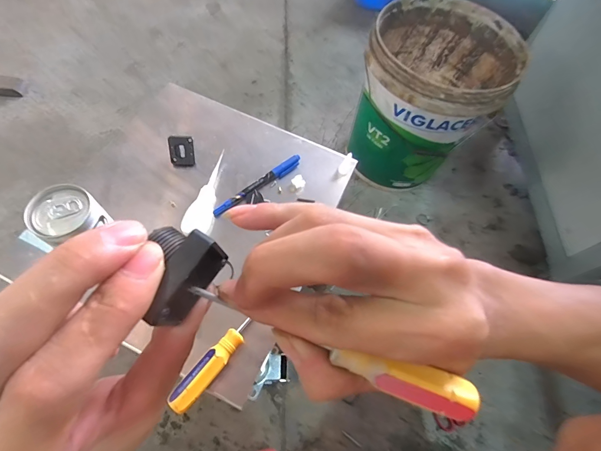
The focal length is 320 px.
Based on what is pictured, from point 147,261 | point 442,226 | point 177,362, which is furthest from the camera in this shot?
point 442,226

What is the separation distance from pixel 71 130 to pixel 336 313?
108.1cm

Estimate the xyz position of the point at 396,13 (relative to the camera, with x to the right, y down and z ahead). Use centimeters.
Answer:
(21.1, -46.9, 72.1)

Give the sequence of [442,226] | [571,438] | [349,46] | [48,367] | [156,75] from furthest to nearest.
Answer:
[349,46]
[156,75]
[442,226]
[571,438]
[48,367]

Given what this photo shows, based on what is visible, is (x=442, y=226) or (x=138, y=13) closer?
(x=442, y=226)

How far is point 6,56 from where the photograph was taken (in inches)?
40.58

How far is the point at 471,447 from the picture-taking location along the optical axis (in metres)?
0.64

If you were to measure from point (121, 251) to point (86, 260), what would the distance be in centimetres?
1.1

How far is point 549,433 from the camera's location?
2.220 ft

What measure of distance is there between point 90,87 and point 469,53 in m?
1.09

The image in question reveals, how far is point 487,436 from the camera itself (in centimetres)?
65.6

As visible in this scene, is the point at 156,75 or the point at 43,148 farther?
the point at 156,75

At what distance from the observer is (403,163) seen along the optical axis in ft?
2.59

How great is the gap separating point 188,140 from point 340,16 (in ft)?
3.74

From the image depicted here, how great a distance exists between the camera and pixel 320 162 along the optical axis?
456 millimetres

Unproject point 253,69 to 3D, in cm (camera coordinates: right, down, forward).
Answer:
(-16.2, -53.0, 108.8)

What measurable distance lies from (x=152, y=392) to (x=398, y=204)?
2.718 ft

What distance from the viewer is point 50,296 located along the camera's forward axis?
3.31 inches

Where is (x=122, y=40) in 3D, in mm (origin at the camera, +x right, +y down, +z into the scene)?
(-633, -657, 1122)

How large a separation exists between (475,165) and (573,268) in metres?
0.39

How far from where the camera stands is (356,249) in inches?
3.99

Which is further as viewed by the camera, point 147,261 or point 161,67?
point 161,67

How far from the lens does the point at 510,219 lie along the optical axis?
0.88m
